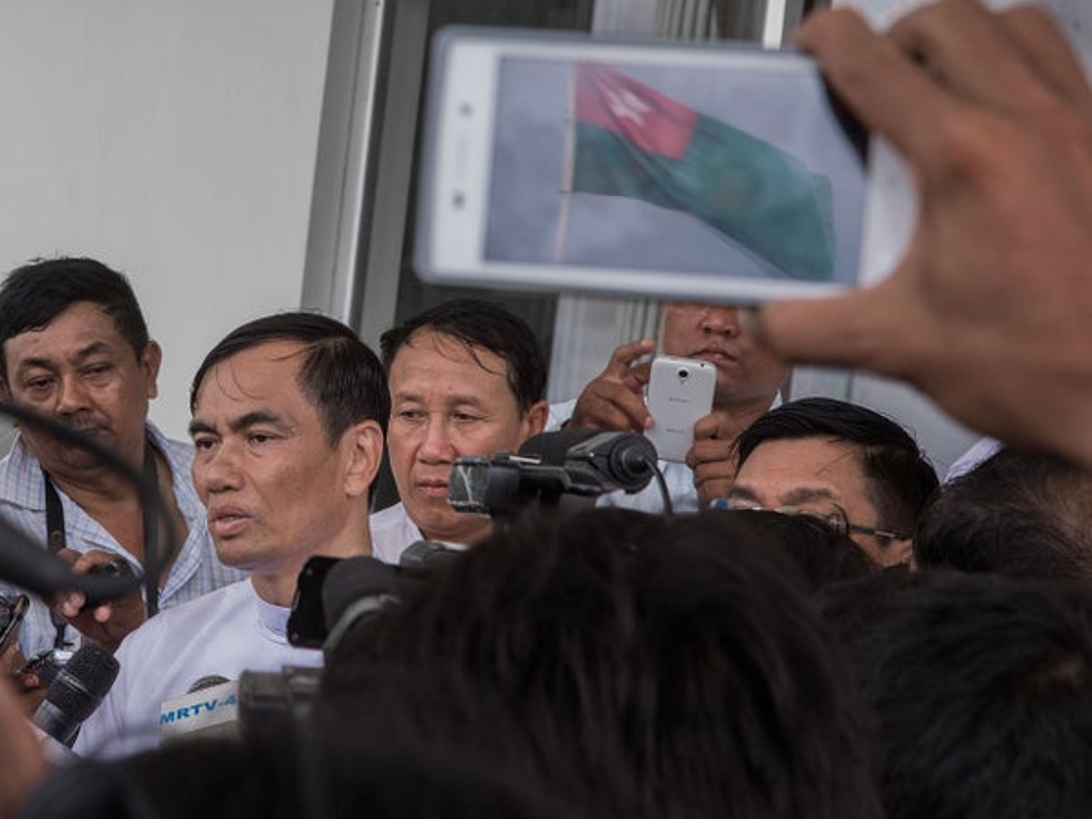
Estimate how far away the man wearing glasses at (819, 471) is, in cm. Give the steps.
Edges: (741, 433), (929, 507)
True span ≈ 35.3 cm
Span in the image = √((929 − 741)² + (507 − 433)²) = 202 px
Focal length ≈ 1910 px
Distance from the camera = focal length × true span / span in the image = 1910 × 35.3 / 202 = 333.8 cm
